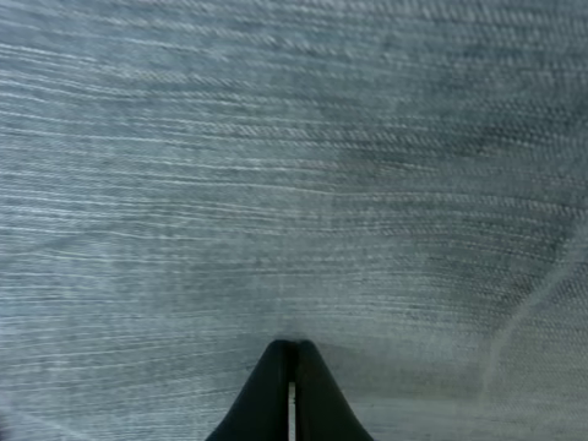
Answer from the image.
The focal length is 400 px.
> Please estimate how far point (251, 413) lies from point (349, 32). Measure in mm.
Close to 71 millimetres.
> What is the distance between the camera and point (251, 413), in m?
Close to 0.062 metres.
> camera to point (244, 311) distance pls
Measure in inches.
The depth is 3.9 inches.
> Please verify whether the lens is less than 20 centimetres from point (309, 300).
yes
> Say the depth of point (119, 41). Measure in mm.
Roughly 78 millimetres from the viewpoint.
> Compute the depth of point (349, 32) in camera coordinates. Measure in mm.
78 millimetres, roughly.
